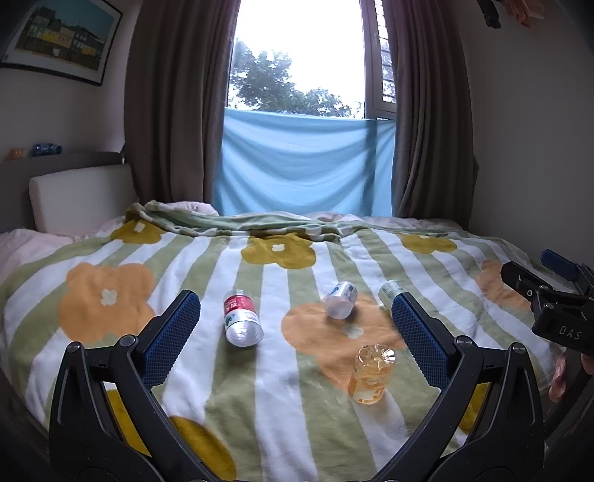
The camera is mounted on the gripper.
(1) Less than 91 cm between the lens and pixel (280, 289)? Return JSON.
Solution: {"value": true}
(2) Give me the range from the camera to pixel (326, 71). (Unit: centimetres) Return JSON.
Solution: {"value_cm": 116.6}
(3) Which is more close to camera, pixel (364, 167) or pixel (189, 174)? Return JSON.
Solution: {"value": "pixel (189, 174)"}
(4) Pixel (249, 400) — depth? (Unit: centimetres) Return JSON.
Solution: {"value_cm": 24.5}
